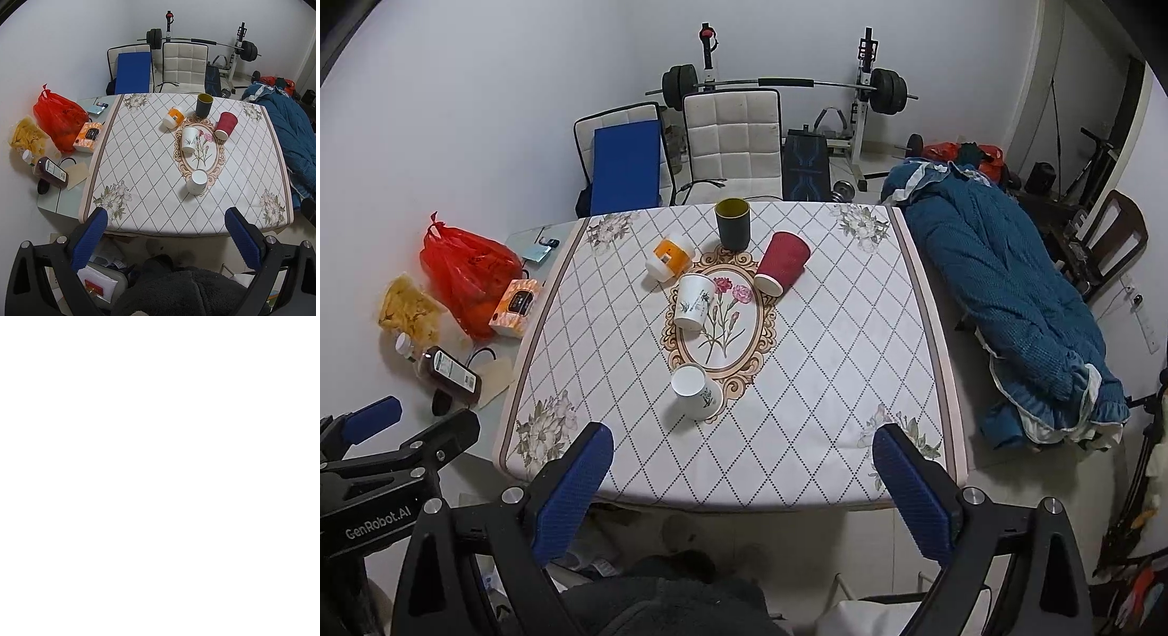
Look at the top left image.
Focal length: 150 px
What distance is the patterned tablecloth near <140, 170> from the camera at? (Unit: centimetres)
approx. 57.0 cm
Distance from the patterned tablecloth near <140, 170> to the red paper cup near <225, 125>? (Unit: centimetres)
approx. 40.3 cm
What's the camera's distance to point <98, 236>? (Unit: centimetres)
approx. 9.2 cm
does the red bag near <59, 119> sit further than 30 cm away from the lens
yes
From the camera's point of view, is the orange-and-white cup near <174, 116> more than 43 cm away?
yes
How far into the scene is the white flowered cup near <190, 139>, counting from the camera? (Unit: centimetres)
approx. 55.7 cm
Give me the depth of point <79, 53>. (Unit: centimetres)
approx. 70.6 cm
